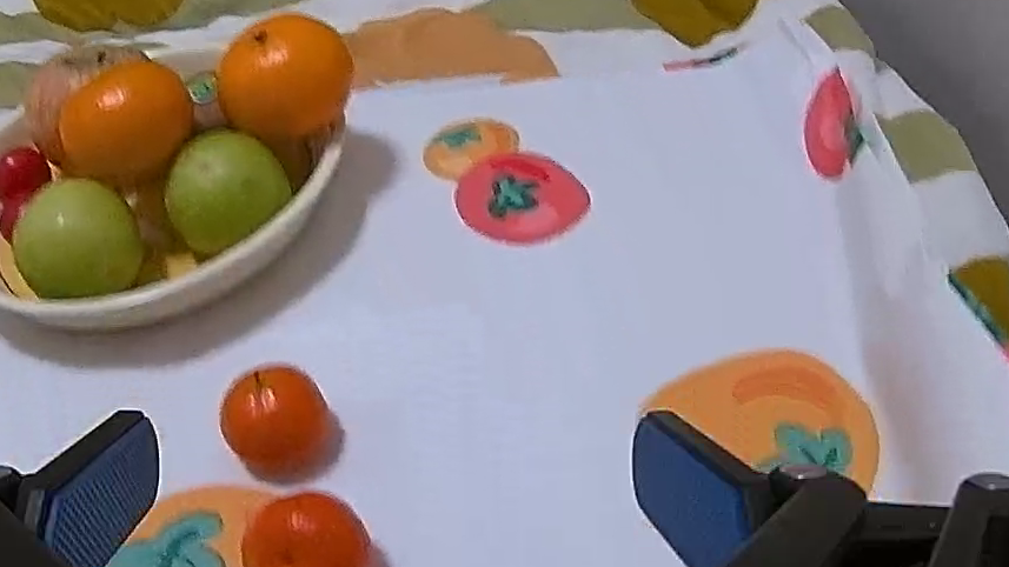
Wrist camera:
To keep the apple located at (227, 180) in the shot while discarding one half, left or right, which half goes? Right
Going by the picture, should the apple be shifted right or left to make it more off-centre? Left
